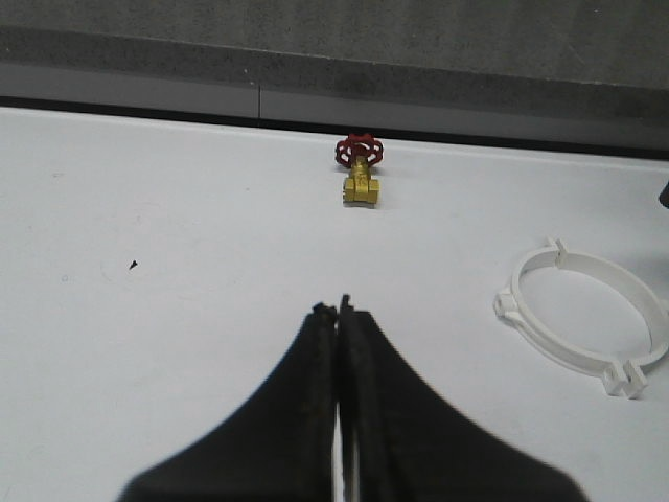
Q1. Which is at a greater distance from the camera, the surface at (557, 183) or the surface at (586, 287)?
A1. The surface at (557, 183).

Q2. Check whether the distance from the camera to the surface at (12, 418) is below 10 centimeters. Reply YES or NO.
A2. NO.

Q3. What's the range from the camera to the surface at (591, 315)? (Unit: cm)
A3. Around 44.9 centimeters.

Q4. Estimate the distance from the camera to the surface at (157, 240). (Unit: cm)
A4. Maybe 45.9 centimeters.

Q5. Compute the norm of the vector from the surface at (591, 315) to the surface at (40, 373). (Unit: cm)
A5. The distance is about 43.5 centimeters.

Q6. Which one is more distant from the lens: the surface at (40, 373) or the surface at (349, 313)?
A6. That's the surface at (40, 373).

